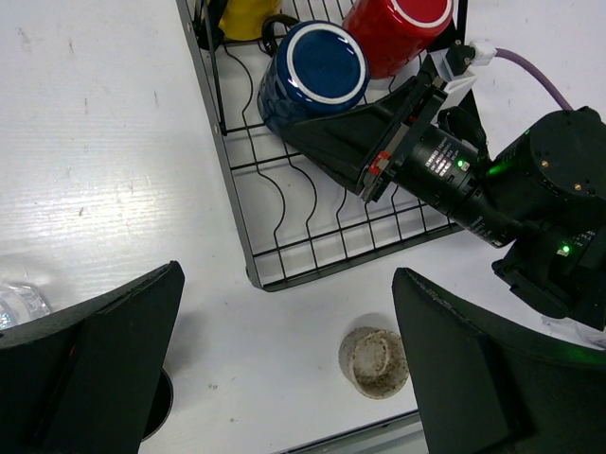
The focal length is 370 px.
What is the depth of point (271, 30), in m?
0.383
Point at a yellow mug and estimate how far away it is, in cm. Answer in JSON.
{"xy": [242, 18], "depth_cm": 35.0}
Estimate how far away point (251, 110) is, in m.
0.398
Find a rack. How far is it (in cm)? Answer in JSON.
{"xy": [306, 231], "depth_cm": 41.0}
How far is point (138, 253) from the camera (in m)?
0.361
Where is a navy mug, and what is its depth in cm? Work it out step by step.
Position in the image: (316, 76)
Endpoints: (264, 73), (367, 82)
Size in pixels = √((367 - 264)² + (82 - 73)²) = 103 px
Real size ≈ 9.0 cm
Depth = focal length · real size / size in pixels = 370 · 9.0 / 103 = 32.3 cm
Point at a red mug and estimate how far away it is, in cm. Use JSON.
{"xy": [394, 30], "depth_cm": 34.6}
